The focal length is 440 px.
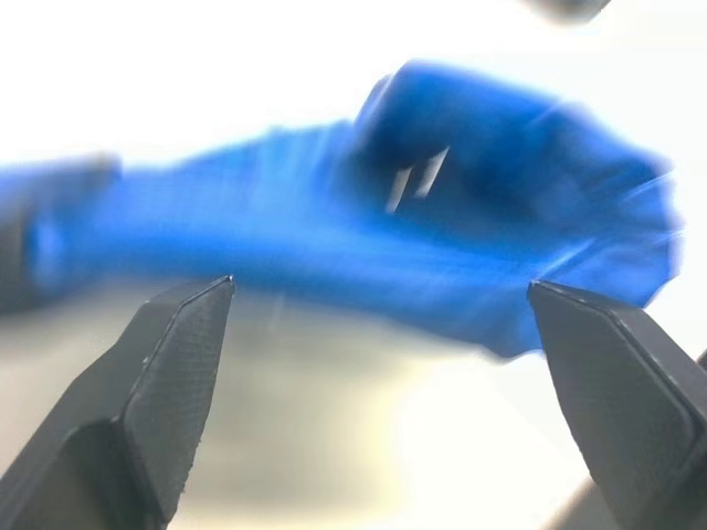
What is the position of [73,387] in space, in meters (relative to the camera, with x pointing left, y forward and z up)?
(0.039, 0.060, -0.017)

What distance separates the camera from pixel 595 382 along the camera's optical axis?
0.075 metres

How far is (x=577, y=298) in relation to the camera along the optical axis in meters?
0.082

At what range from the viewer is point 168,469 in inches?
2.53

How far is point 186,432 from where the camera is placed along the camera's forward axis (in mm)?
72

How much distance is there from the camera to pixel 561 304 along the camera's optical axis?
8.7cm

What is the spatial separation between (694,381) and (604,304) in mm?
20

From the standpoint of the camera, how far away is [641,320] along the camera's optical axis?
7.2cm

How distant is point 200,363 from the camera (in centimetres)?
8.0

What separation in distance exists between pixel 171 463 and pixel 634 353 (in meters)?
0.073

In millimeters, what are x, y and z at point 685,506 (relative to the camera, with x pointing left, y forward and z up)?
(-47, 61, -34)

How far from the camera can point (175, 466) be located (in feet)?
0.219

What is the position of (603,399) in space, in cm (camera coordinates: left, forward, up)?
(-4.2, 7.2, -2.2)

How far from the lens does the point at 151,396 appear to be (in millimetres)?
61

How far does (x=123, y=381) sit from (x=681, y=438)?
75mm

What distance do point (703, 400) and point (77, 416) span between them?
8.1cm
